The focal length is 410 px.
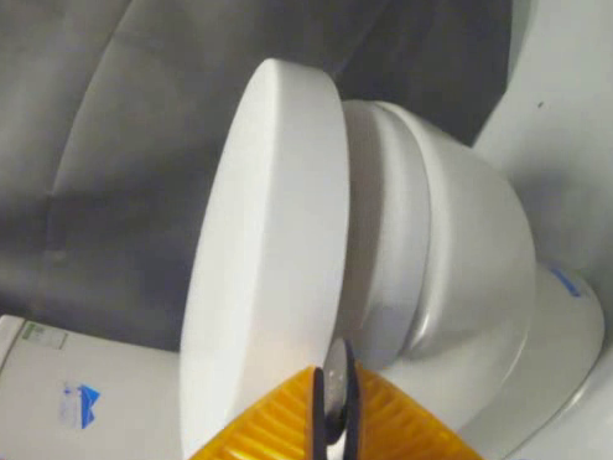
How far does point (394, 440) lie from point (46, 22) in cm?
75.9

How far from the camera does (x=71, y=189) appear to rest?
0.657 metres

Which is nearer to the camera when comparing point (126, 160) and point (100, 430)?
point (100, 430)

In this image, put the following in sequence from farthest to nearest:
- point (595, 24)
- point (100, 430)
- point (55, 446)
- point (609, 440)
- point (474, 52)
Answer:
1. point (474, 52)
2. point (595, 24)
3. point (100, 430)
4. point (55, 446)
5. point (609, 440)

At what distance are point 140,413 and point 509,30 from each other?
3.232ft

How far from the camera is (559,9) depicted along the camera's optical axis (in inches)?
21.72

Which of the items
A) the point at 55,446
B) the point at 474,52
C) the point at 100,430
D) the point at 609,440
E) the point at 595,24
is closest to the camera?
the point at 609,440

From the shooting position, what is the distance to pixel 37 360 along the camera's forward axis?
1.424ft

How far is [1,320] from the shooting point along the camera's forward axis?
0.458 m

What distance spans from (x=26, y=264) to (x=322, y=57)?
2.467 ft

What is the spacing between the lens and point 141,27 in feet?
1.759

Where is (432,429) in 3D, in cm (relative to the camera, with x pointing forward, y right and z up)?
(9.7, 3.4, -6.4)

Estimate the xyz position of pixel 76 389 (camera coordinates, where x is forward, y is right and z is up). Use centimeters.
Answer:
(42.4, -29.9, -23.6)

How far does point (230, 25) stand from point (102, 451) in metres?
0.700

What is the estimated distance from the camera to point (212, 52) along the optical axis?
582 millimetres

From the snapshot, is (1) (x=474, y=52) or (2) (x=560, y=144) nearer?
(2) (x=560, y=144)

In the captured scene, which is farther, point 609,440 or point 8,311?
point 8,311

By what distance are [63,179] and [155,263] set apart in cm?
26.5

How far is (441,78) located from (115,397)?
786 mm

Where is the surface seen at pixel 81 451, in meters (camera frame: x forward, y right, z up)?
(0.338, -0.258, -0.286)

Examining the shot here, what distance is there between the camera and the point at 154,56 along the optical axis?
56.7cm

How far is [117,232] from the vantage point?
0.727 meters

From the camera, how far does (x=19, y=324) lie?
474mm
